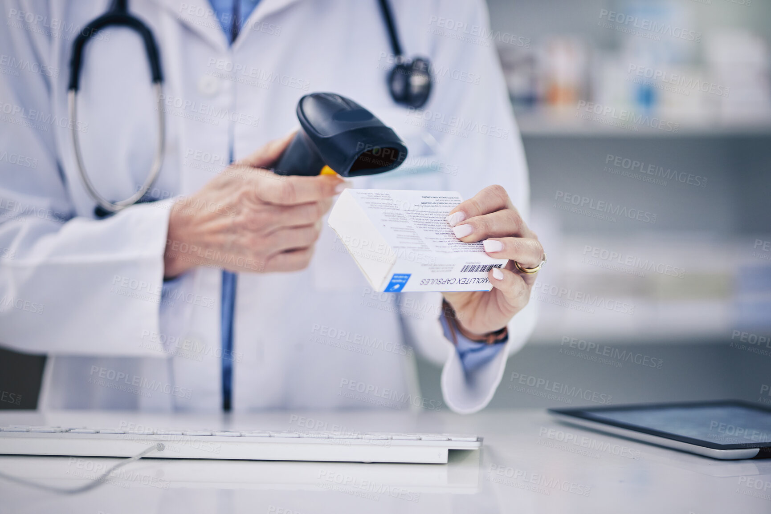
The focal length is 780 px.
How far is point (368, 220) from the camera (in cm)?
54.6
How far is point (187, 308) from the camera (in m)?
0.82
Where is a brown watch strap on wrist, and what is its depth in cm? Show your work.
Pixel: (464, 333)
Edge pixels: (442, 314), (502, 340)
Size in pixels = sqrt((502 - 442)**2 + (340 - 314)**2) = 65 px
Physical size ~ 6.4 cm
Distance from the camera = focal length * physical size / size in pixels = 780 * 6.4 / 65 = 76.8 cm
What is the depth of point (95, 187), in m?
0.83
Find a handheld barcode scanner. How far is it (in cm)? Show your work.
Pixel: (339, 140)
Edge pixels: (295, 137), (405, 146)
Size in pixels = sqrt((405 - 295)**2 + (146 - 137)**2) = 110 px
Physical size ~ 9.0 cm
Distance from the camera = focal length * physical size / size in pixels = 780 * 9.0 / 110 = 63.8 cm
